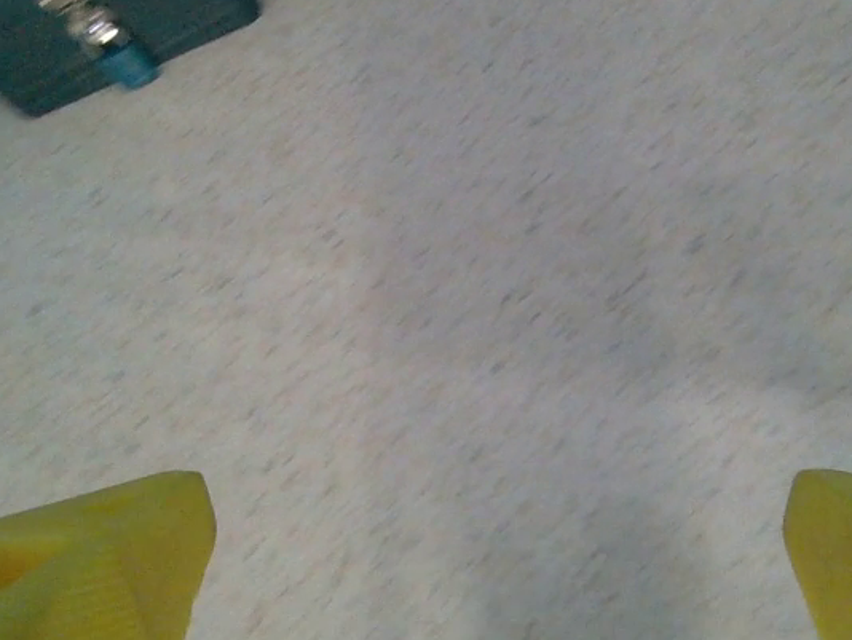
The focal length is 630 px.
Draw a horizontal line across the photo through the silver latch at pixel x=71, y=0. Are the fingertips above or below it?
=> Below.
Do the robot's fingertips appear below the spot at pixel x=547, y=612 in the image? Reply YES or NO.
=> NO.
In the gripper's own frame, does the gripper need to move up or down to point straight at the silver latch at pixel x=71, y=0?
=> up
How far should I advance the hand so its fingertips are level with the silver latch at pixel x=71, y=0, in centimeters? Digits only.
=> 29.3
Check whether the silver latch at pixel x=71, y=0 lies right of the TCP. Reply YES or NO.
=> NO.
